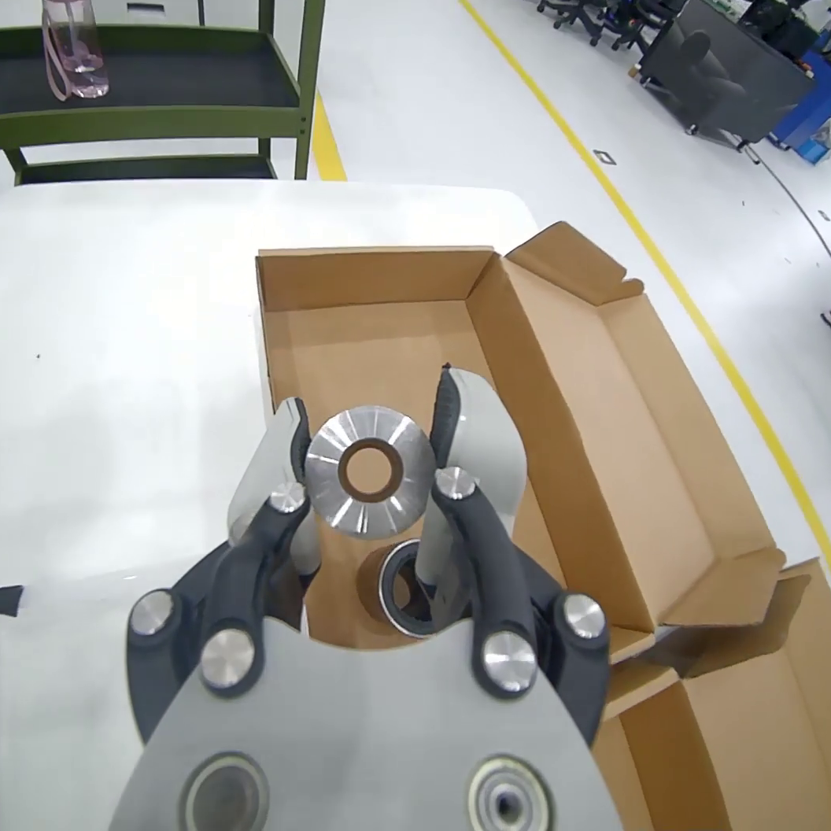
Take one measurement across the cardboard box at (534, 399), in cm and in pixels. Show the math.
Physical span ≈ 43.4 cm
Edges: (339, 250), (774, 583)
Apparent span = √((774 − 339)² + (583 − 250)²) = 548 px
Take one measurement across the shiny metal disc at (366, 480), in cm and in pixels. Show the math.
Physical span ≈ 3.9 cm
Edges: (355, 537), (381, 407)
Apparent span = √((381 − 355)² + (537 − 407)²) = 133 px
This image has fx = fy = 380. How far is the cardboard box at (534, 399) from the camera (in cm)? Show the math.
Depth = focal length × physical span ÷ apparent span = 380 × 43.4 ÷ 548 = 30.1 cm
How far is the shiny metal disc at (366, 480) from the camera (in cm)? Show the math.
Depth = focal length × physical span ÷ apparent span = 380 × 3.9 ÷ 133 = 11.1 cm
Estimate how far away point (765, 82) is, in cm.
202.1
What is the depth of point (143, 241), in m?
0.35
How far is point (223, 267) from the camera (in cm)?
35.4
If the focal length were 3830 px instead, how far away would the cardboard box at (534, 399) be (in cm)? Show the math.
Depth = focal length × physical span ÷ apparent span = 3830 × 43.4 ÷ 548 = 303.3 cm
